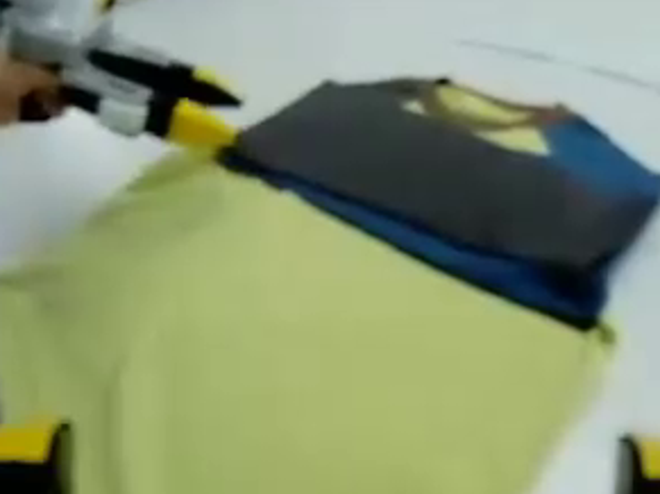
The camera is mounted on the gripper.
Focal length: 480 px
[INFO] distance the surface at (x=284, y=132) to the surface at (x=53, y=14): 8.6 inches
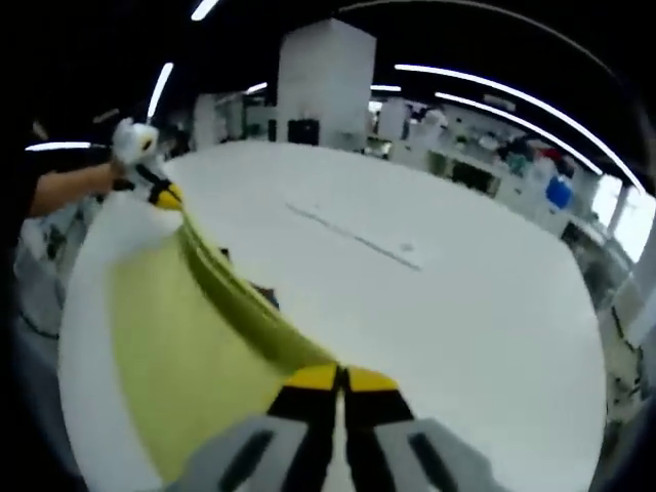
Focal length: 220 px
[INFO] distance the surface at (x=244, y=110) to the surface at (x=296, y=220): 242.3 inches
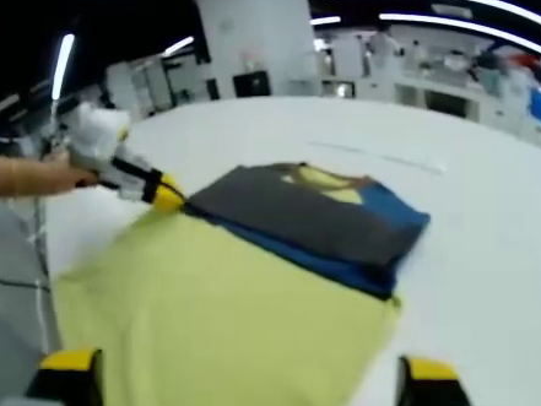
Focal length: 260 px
[INFO] distance the surface at (x=167, y=330) to the surface at (x=247, y=43): 124.1 inches
